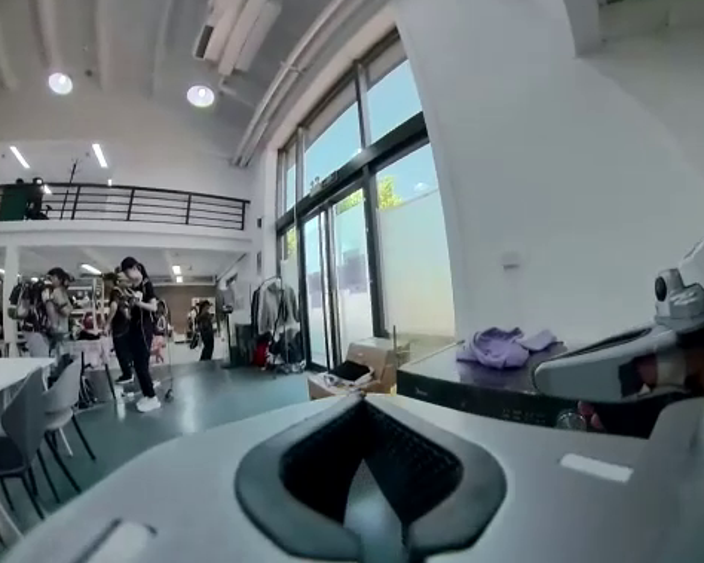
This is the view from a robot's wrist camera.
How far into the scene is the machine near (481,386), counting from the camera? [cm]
44.2cm.

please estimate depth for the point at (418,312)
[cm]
187.7cm.

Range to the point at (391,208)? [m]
2.109m.

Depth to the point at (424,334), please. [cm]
182.4cm.

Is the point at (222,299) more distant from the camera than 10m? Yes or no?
No.

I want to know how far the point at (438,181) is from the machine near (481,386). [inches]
53.9in.

